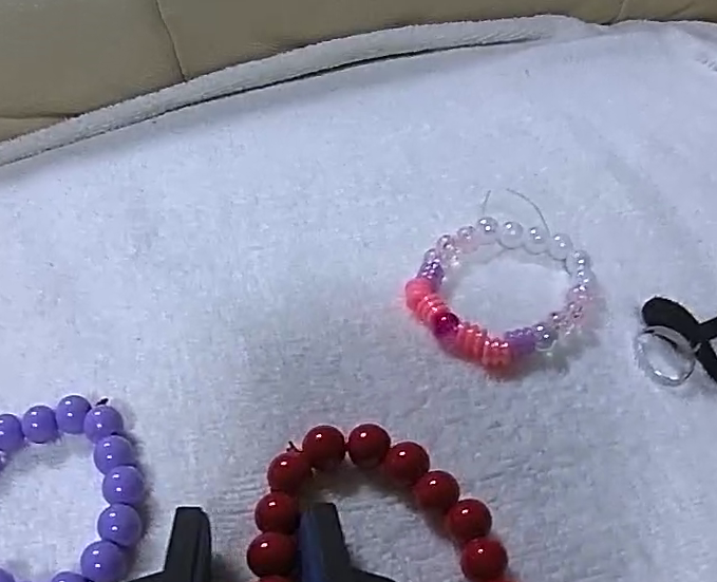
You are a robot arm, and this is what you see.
Which is further off, the spot at (545, 75) or the white towel at pixel (620, 132)? The spot at (545, 75).
depth from camera for the spot at (358, 438)
Report lengths in cm. 13.7 cm.
What's the 3D distance the white towel at pixel (620, 132) to the spot at (174, 247), in cm? 17.8 cm.
